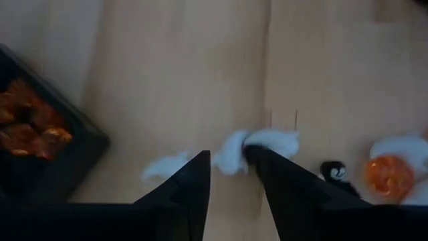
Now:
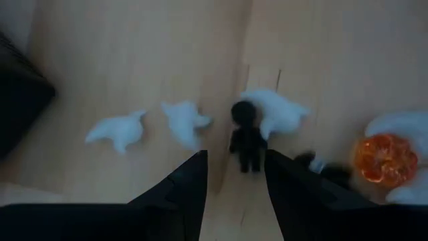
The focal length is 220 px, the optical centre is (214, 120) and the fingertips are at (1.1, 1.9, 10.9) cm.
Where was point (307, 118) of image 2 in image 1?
[322, 146]
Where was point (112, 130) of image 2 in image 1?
[164, 167]
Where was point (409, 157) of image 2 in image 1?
[407, 173]
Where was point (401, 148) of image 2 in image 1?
[400, 167]
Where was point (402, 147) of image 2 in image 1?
[400, 165]
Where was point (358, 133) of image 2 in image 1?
[365, 156]
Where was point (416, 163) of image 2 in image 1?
[413, 178]
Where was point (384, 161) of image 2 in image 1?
[388, 177]
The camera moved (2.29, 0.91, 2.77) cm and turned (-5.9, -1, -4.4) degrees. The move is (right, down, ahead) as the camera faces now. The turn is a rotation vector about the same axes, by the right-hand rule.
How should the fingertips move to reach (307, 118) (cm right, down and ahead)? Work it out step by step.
Same point in image 1: (322, 146)
Lens distortion: small
With the camera's turn undone = (322, 146) rotated by (5.9, 1, 4.4) degrees = (324, 132)
Shift in x = 324 - 307 = 17 px
Pixels from centre = 324 - 214 = 110 px
Depth = (focal length * move right - pixels from centre * move ahead) / shift = (220 * 2.29 - 110 * 2.77) / 17 = (503.8 - 304.7) / 17 = 199.1 / 17 = 11.7 cm
Right of the camera = (x - centre x) * depth / focal length = (307 - 214) * 11.7 / 220 = 4.9 cm
Down from the camera = (y - centre y) * depth / focal length = (118 - 120) * 11.7 / 220 = -0.1 cm
Offset = (right, down, depth) - fingertips = (4.9, -0.1, 11.7) - (1.1, 1.9, 10.9) = (3.8, -2.0, 0.8) cm
Would the fingertips close on that exact spot? maybe
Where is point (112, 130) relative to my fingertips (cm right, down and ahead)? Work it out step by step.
Same point in image 1: (164, 167)
Lens distortion: small
With the camera's turn undone = (164, 167) rotated by (5.9, 1, 4.4) degrees = (166, 140)
Shift in x = 166 - 112 = 54 px
Pixels from centre = 166 - 214 = -48 px
Depth = (focal length * move right - pixels from centre * move ahead) / shift = (220 * 2.29 - (-48) * 2.77) / 54 = (503.8 - (-132.96)) / 54 = 636.76 / 54 = 11.8 cm
Right of the camera = (x - centre x) * depth / focal length = (112 - 214) * 11.8 / 220 = -5.5 cm
Down from the camera = (y - centre y) * depth / focal length = (130 - 120) * 11.8 / 220 = 0.5 cm
Offset = (right, down, depth) - fingertips = (-5.5, 0.5, 11.8) - (1.1, 1.9, 10.9) = (-6.6, -1.4, 0.9) cm
Would the fingertips close on that exact spot? no
